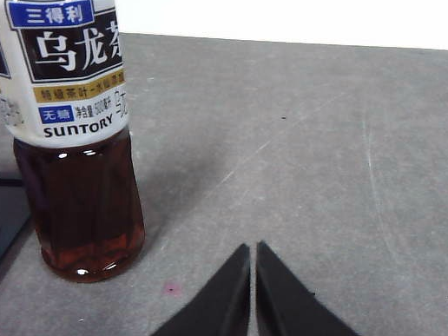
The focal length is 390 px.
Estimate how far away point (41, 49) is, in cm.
16.8
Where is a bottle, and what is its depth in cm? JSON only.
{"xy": [42, 9], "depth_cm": 16.0}
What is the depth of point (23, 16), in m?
0.16
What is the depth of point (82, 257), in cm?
23.8
